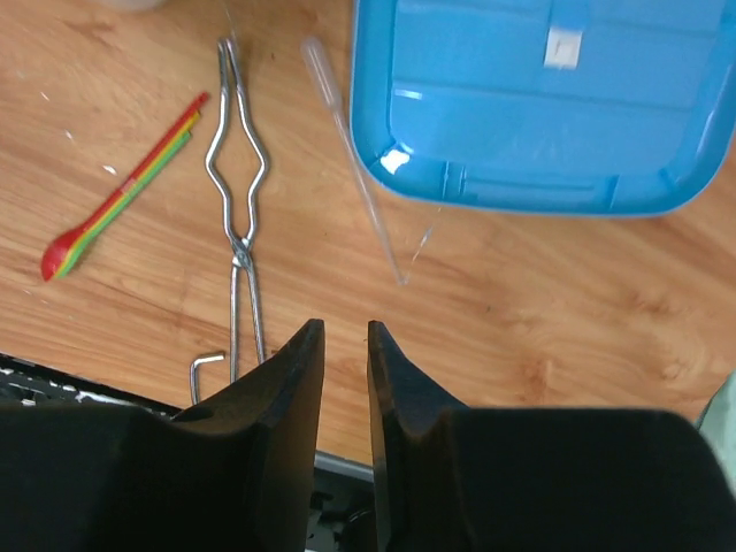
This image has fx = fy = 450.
### What's the distance to the point at column 428, row 174 from the camera position? Use centimeters.
27 cm, roughly.

### What's the z-distance of the point at column 222, row 21 from the camera? Use centimeters.
I'd estimate 23 cm.

### Depth of the red-handled spatula at column 127, row 190 from the viewer? Use centimeters.
25 cm from the camera.

### Depth estimate for the blue lid at column 541, row 104, please. Use centimeters.
It's 26 cm away.

### What's the straight distance from the blue lid at column 541, row 104 over to the red-handled spatula at column 127, row 190? Use centimeters.
Close to 25 cm.

### How far back from the lens is the point at column 621, row 63? Use centimeters.
Depth: 26 cm.

### Calculate the distance from the point at column 428, row 174 to the point at column 83, row 69. Use centimeters.
Somewhere around 20 cm.

